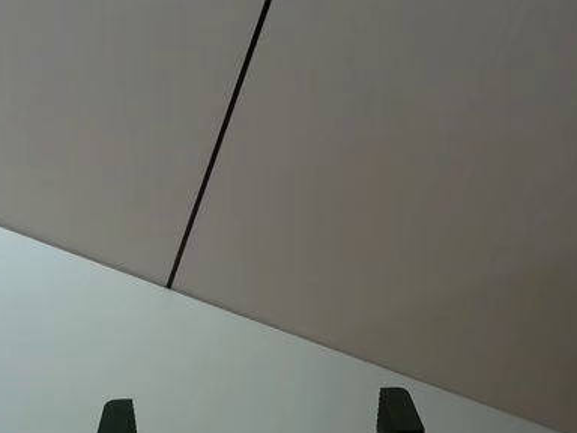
Of the surface at [571, 56] and the surface at [427, 278], which has the smaller depth?
A) the surface at [571, 56]
B) the surface at [427, 278]
A
Of the surface at [576, 381] and the surface at [95, 0], which has the smaller depth?
A) the surface at [576, 381]
B) the surface at [95, 0]
B
So how far away from us is the surface at [379, 130] in this picture?
A) 23 cm
B) 45 cm
B
If I'm looking through this camera, how far away is the surface at [323, 188]?
A) 32 cm
B) 48 cm
C) 69 cm
B
I want to know how far the surface at [571, 56] is from the surface at [427, 278].
A) 28 cm
B) 41 cm
C) 20 cm
D) 59 cm
C
How far is it from the surface at [453, 113] over to the surface at [576, 381]?
A) 28 cm
B) 13 cm
A
How far is the surface at [453, 113] from me, looking through this camera?
A) 44 cm
B) 70 cm
A
